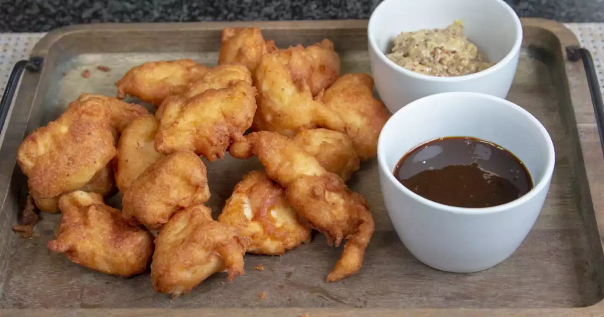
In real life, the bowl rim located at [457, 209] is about 82 millimetres long.
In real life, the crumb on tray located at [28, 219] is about 21 millimetres long.
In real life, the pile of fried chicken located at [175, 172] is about 185 millimetres long.
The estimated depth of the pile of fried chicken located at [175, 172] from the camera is 482 millimetres.
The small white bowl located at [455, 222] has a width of 85 millimetres.
